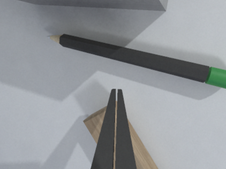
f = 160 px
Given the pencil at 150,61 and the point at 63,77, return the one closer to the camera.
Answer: pencil at 150,61
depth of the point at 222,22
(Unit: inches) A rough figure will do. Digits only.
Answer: 3
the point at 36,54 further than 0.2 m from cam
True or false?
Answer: false
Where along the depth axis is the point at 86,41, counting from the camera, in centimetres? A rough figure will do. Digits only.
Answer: 11
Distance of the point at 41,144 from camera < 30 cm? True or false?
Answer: true
